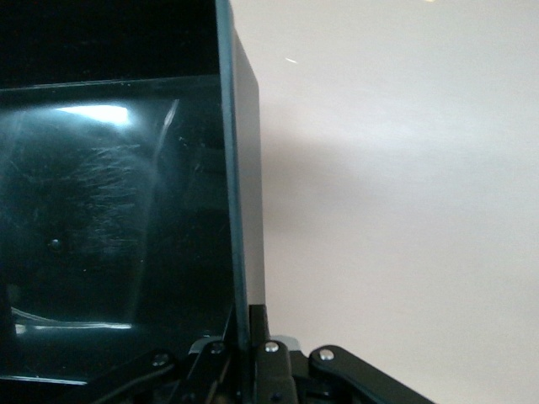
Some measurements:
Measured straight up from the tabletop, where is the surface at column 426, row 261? 0.0 centimeters
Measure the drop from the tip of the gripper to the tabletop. 24.0 centimeters
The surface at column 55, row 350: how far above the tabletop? 21.0 centimeters
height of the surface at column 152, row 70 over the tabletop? 19.5 centimeters
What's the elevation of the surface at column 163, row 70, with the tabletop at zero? 19.4 centimeters
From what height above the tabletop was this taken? 38.6 centimeters
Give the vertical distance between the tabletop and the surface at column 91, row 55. 21.0 centimeters
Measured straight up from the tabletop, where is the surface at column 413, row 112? 0.0 centimeters
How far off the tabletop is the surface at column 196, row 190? 19.0 centimeters
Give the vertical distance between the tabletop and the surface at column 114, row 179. 19.4 centimeters
